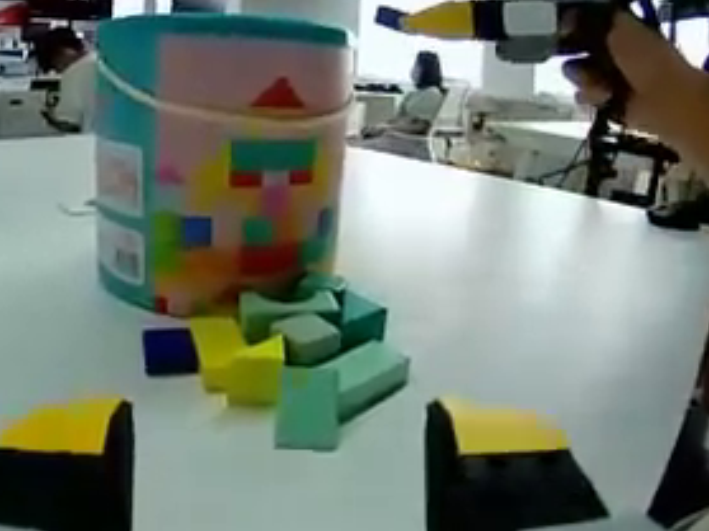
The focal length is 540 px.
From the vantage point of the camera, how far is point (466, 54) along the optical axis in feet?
16.127

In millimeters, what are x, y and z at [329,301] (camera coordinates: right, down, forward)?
(-16, 23, 340)

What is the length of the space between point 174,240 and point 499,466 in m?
0.284

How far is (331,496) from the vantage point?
219mm

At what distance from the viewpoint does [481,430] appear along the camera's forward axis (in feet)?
0.338

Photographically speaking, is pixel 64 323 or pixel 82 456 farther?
pixel 64 323

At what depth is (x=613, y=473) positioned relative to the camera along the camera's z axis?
0.774ft

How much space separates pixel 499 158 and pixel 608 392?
4.765 meters

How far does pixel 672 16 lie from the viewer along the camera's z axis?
1489 mm

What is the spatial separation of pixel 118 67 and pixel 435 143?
3.294 m

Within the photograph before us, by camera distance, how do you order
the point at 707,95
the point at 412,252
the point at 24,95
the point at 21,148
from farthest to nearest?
the point at 24,95
the point at 21,148
the point at 412,252
the point at 707,95

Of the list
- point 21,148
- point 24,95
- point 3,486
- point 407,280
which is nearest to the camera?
point 3,486

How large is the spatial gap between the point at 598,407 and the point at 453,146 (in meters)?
3.448

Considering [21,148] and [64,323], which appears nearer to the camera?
[64,323]

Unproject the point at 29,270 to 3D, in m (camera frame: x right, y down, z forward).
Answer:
(-0.264, 0.013, 0.382)

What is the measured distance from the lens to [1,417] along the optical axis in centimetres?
21.7

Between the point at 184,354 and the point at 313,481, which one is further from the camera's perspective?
the point at 184,354

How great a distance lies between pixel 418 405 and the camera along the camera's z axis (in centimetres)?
29.2

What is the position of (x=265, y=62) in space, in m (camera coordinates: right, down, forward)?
(-0.052, -0.122, 0.302)

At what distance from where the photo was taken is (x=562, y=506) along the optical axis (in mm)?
79

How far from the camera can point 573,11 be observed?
10.72 inches

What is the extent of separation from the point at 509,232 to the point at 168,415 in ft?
1.591

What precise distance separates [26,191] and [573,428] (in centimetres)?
64.9
